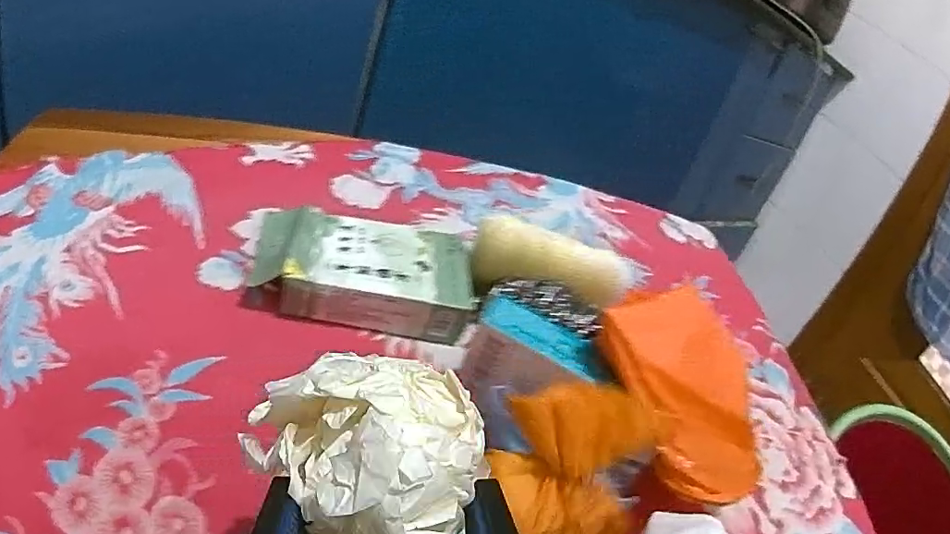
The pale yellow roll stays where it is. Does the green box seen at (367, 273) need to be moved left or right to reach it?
Right
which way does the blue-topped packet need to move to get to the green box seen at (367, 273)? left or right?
Left
